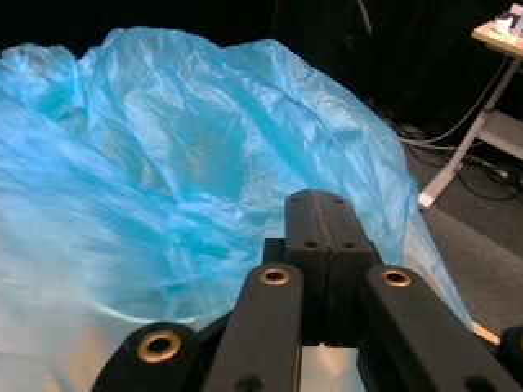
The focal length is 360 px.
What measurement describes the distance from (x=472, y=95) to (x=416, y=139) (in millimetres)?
358

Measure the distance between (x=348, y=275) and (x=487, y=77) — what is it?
1963 mm

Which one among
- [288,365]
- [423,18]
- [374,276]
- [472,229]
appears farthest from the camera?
[423,18]

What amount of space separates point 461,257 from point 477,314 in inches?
9.98

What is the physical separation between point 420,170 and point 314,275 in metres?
1.858

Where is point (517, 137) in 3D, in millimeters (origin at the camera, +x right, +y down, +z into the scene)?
(1129, -256, 1487)

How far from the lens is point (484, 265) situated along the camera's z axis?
134.4cm

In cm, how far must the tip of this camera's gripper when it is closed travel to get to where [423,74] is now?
202.0

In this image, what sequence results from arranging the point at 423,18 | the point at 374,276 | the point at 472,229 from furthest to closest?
the point at 423,18 → the point at 472,229 → the point at 374,276

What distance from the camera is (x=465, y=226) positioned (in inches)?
58.88

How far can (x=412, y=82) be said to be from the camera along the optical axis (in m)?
1.891

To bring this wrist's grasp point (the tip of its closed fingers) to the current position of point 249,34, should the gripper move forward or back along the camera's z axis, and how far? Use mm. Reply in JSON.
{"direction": "forward", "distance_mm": 1305}

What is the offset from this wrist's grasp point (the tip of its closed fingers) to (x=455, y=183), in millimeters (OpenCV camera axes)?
(950, -67, 1594)

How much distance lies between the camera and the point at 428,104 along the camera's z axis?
74.63 inches

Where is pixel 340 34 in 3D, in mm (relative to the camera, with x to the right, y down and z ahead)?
(320, -646, 1403)

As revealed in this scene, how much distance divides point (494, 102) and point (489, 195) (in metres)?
0.473

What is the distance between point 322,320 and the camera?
0.274 ft

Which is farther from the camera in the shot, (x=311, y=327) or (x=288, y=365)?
(x=311, y=327)

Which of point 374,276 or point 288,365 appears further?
point 374,276

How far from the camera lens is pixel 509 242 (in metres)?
1.448

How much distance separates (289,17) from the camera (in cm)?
135.2

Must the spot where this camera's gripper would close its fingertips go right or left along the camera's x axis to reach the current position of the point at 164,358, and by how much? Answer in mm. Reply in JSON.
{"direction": "left", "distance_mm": 31}

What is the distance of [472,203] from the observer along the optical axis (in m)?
1.610

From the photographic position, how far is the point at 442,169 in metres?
1.781

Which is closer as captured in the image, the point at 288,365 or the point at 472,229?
the point at 288,365

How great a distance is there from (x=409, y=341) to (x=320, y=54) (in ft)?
5.088

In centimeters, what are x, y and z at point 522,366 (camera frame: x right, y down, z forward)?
(3.9, 2.6, 5.1)
